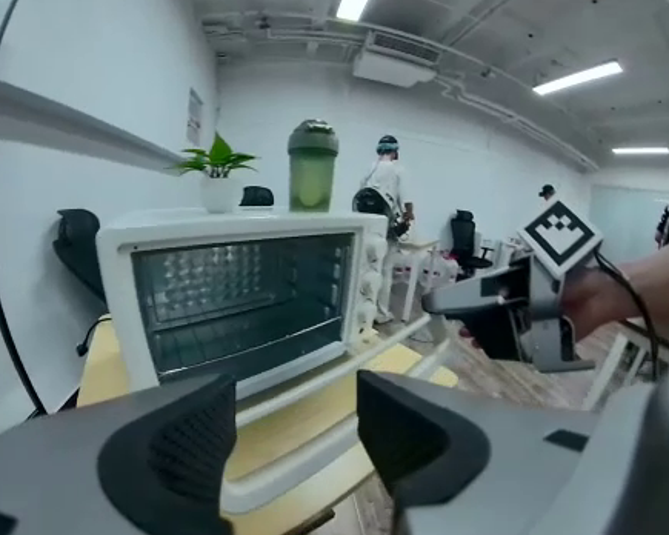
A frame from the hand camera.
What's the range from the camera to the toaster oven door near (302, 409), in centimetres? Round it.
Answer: 31
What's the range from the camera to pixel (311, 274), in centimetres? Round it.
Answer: 48
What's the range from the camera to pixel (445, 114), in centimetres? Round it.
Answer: 324
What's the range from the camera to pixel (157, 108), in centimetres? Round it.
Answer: 119
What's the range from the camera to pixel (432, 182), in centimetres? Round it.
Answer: 348
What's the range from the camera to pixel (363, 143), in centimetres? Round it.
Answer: 311
